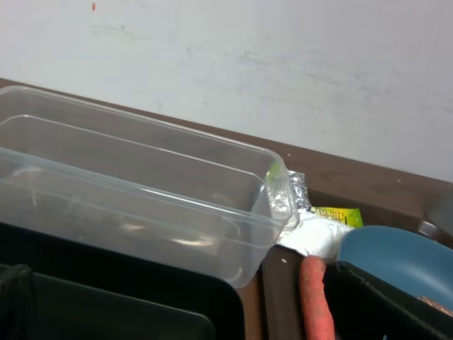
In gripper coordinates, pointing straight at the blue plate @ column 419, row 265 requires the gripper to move down.
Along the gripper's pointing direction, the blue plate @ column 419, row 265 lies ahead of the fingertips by 19 centimetres.
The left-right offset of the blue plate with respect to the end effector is 27 centimetres to the right.
